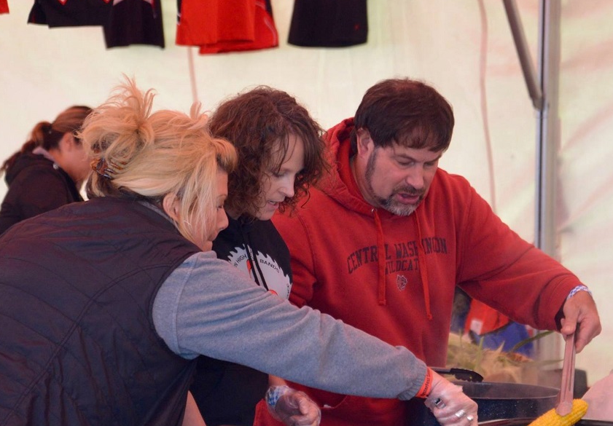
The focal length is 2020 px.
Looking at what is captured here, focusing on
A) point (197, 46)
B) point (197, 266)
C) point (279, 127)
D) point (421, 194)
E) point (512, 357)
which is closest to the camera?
point (197, 266)

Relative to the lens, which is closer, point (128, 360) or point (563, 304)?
point (128, 360)

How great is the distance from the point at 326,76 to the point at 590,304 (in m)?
4.33

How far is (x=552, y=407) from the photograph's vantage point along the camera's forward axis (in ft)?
13.3

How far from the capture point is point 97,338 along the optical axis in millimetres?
3128

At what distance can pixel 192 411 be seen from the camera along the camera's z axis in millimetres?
3675

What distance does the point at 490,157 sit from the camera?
27.8 feet

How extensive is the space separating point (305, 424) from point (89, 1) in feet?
14.1

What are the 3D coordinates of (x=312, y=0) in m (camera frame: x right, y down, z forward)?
(0.02, -0.91, 8.68)

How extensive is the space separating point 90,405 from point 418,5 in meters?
5.61

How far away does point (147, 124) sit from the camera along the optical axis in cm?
334

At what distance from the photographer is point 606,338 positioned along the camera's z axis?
819 cm

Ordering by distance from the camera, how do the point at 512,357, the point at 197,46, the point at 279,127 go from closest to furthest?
the point at 279,127 < the point at 512,357 < the point at 197,46

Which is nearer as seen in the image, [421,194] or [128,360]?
[128,360]

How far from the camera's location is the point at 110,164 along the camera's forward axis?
11.0 feet

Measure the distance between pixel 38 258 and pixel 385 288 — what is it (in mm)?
1784

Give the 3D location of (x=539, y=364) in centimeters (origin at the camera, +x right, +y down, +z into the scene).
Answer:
(78, 51, 682)

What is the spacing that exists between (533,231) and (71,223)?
5.08 meters

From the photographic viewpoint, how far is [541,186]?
812cm

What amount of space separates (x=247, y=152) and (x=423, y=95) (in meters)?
0.84

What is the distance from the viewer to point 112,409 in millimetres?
3165

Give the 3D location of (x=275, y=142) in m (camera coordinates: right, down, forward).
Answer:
(-0.06, -0.14, 4.06)

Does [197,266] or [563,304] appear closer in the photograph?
[197,266]
